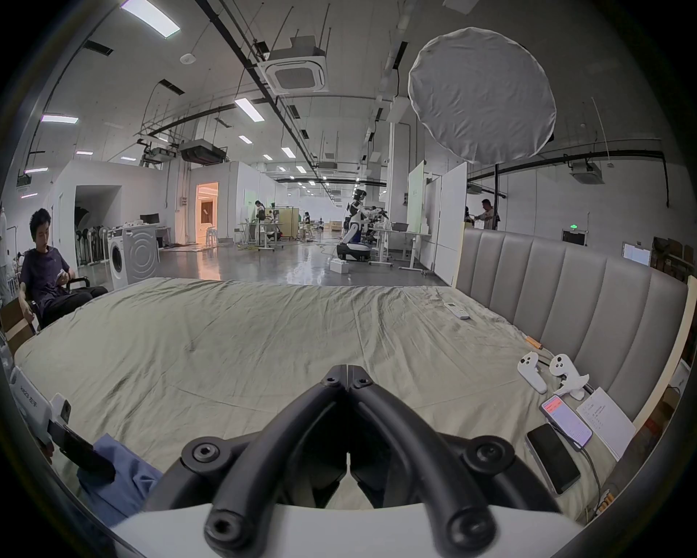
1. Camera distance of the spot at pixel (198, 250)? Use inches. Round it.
The depth is 190 in.
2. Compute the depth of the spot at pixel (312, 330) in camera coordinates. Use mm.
Maybe 599 mm.
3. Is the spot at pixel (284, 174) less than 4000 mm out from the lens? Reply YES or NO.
NO.
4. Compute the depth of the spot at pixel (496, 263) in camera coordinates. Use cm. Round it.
Approximately 75 cm.
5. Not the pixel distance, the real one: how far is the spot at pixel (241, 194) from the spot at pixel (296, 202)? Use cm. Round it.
Close to 205 cm.
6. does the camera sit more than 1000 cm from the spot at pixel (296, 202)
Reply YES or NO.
NO.
